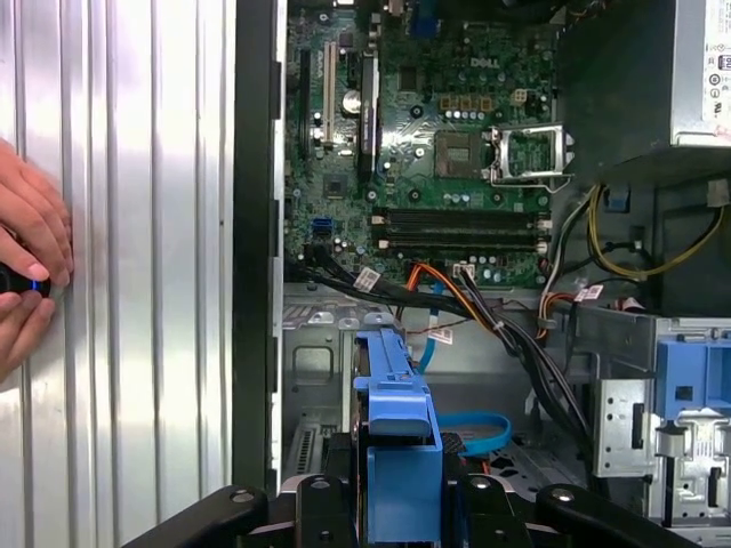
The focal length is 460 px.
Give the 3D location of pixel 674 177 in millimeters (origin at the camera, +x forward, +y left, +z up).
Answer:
(367, -255, 83)

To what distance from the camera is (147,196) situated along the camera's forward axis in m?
0.414

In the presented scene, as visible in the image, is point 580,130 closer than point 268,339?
No

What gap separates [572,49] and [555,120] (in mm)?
59

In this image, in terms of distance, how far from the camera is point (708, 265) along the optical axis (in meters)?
0.363

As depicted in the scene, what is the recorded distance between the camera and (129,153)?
1.353 ft

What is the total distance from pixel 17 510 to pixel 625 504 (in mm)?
514

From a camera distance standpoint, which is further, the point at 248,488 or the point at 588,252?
the point at 588,252

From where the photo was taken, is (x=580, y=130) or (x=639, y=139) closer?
(x=639, y=139)

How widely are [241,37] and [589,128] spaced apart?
0.911ft

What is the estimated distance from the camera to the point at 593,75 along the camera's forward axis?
360mm

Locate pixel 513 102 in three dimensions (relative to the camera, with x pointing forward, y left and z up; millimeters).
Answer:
(405, -135, 159)

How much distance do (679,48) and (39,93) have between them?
0.505 m

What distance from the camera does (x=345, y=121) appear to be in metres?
0.397

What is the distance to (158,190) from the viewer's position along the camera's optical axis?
415mm

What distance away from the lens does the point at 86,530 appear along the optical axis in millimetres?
420

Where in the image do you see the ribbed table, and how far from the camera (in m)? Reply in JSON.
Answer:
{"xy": [150, 228], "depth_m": 0.415}

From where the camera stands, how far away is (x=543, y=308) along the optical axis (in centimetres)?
40.1
